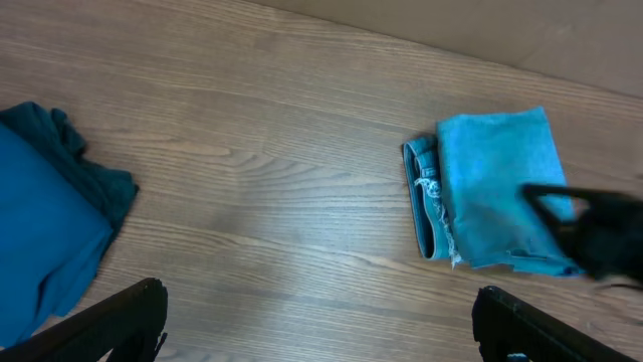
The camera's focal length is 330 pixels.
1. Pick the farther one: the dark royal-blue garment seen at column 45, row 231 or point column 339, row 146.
point column 339, row 146
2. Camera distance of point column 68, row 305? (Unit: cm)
38.5
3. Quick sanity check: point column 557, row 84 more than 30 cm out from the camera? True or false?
true
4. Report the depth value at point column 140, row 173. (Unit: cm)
46.4
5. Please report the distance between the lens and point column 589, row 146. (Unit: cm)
59.2
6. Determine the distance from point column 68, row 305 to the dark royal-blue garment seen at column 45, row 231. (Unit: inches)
4.3
